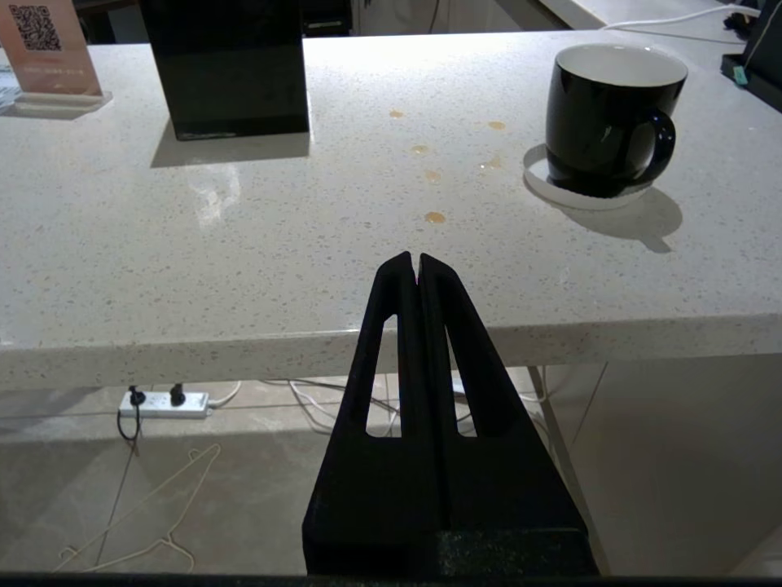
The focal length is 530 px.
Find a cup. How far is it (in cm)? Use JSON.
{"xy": [617, 84], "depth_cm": 37.8}
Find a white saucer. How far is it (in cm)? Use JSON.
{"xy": [562, 196], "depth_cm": 42.5}
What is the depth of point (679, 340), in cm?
34.0
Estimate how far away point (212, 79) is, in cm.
48.7
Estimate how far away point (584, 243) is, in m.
0.389
